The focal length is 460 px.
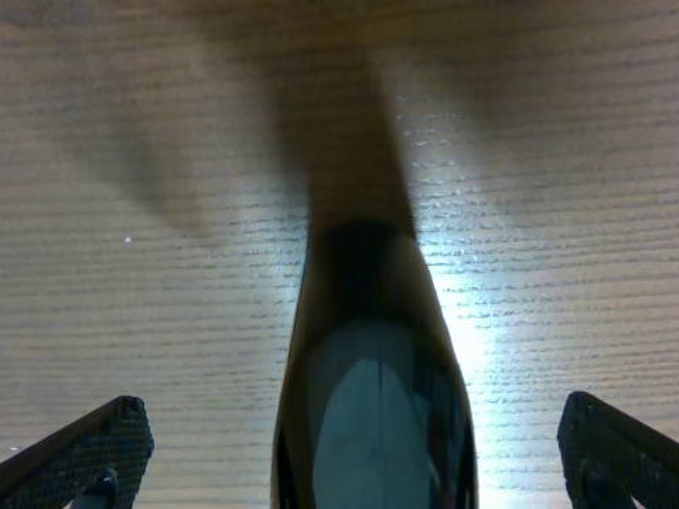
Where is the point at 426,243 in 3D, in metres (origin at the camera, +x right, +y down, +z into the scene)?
(0.025, -0.003, 0.130)

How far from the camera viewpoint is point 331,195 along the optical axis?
124 mm

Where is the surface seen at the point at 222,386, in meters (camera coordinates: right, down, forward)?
(-0.039, 0.044, 0.153)

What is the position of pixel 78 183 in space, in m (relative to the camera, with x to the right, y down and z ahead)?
(-0.070, -0.019, 0.123)

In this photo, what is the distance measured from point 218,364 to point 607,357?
0.126 meters

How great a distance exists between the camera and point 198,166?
121 mm

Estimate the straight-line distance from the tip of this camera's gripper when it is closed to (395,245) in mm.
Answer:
44

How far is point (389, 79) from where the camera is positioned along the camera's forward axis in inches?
4.38

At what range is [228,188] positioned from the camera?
0.124 metres

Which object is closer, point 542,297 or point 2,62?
point 2,62

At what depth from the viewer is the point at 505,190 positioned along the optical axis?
0.123 meters

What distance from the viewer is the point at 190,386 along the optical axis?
15.3 centimetres

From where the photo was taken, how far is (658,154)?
4.66 inches

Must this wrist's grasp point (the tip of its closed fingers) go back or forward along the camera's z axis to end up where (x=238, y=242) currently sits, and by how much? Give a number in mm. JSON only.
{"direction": "forward", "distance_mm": 35}

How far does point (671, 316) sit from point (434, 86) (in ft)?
0.340

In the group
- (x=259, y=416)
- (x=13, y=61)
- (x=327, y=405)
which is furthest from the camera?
(x=259, y=416)

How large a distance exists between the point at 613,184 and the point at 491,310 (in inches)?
1.90

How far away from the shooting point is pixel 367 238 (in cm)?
11.8

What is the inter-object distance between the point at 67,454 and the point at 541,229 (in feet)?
0.394

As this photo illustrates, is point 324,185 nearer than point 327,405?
No

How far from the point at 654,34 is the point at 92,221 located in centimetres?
15.1

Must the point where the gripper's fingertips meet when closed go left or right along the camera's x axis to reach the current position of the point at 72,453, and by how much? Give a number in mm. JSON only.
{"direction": "left", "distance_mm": 42}

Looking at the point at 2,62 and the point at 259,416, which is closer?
the point at 2,62

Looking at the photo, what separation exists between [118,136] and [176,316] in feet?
0.180

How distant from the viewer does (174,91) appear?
4.45 inches

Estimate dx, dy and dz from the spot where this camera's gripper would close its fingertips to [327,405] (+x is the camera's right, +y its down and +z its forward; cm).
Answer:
(-0.2, -1.0, -2.3)

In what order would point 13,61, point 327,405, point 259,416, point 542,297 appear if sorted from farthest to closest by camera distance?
point 259,416
point 542,297
point 13,61
point 327,405
